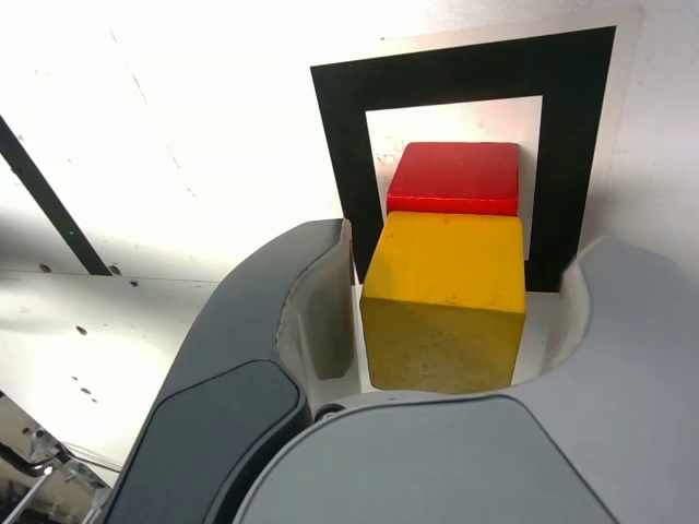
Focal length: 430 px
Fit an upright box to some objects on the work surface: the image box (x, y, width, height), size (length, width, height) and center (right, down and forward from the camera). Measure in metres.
- red block: [387, 143, 132, 73], [0.039, 0.007, 0.039], [0.036, -0.031, 0.146] m

